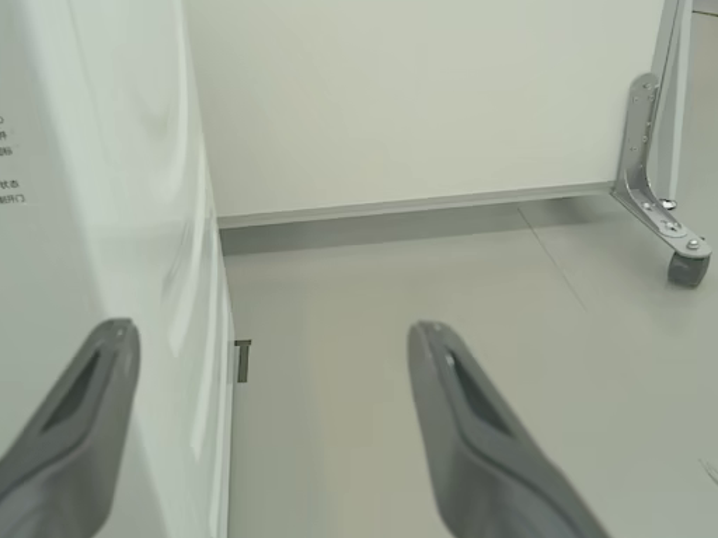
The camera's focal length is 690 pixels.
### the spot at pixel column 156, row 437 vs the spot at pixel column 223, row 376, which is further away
It's the spot at pixel column 223, row 376.

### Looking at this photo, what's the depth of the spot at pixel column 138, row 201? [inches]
14.0 inches from the camera.

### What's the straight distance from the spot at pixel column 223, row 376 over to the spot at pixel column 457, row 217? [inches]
About 22.0 inches, straight-line.

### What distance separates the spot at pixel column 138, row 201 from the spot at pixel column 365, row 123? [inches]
23.3 inches or so.

